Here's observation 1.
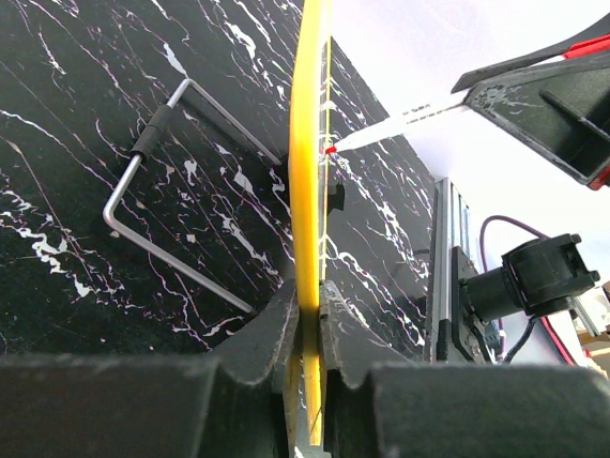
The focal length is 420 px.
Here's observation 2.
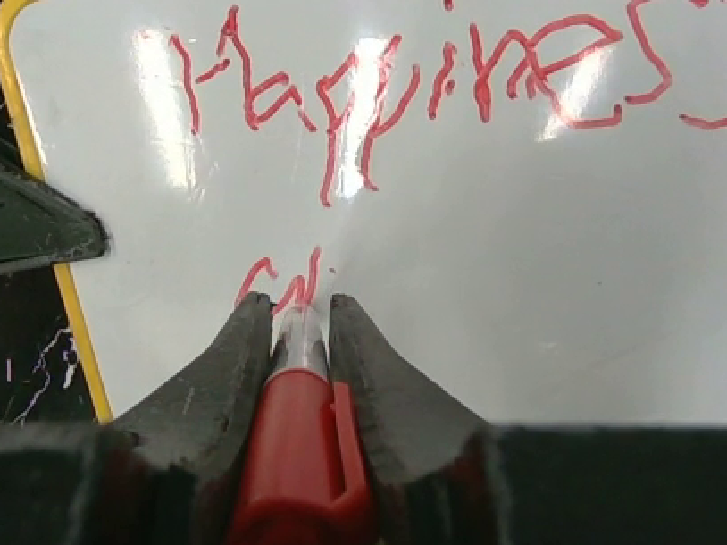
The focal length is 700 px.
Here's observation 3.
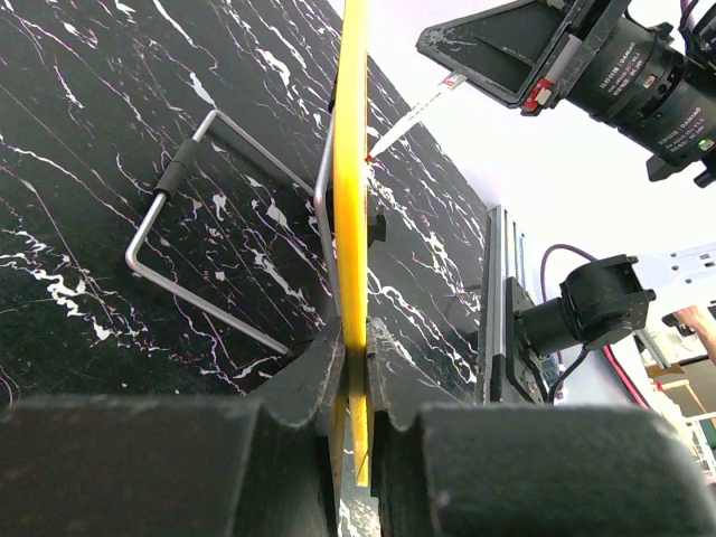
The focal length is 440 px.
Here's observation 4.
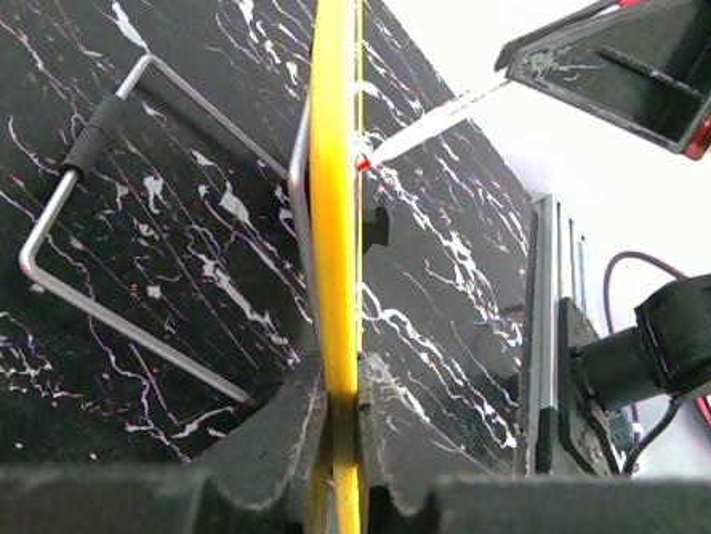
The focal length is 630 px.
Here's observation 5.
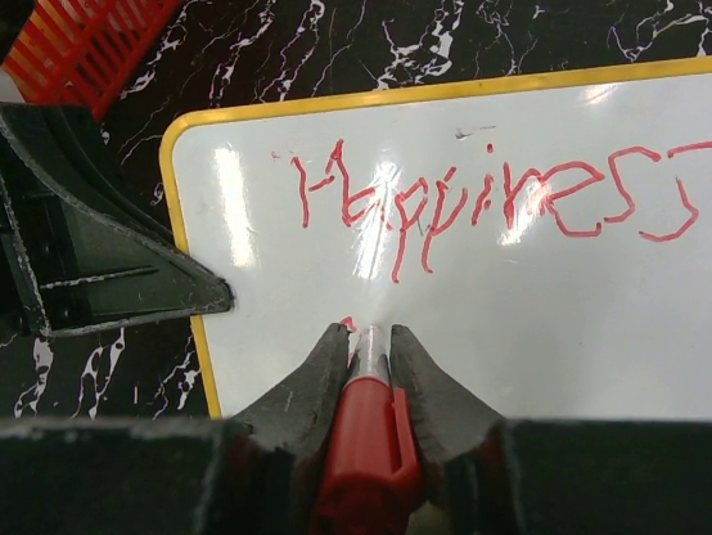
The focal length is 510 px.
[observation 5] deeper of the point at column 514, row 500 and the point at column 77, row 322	the point at column 77, row 322
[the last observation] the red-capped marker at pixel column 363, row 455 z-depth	7.1 cm
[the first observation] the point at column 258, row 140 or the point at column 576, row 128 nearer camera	the point at column 576, row 128
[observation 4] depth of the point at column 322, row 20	9.8 cm
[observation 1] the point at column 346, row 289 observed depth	36.5 cm
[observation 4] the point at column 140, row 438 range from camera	22.5 cm
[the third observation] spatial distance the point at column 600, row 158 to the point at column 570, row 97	48.9 cm
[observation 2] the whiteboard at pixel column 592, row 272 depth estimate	20.2 cm
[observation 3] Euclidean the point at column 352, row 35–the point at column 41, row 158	18.2 cm
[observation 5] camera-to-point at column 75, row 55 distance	43.1 cm
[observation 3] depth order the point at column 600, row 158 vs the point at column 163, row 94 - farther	the point at column 600, row 158
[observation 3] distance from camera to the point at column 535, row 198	77.9 cm
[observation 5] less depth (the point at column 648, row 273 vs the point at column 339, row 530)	the point at column 339, row 530
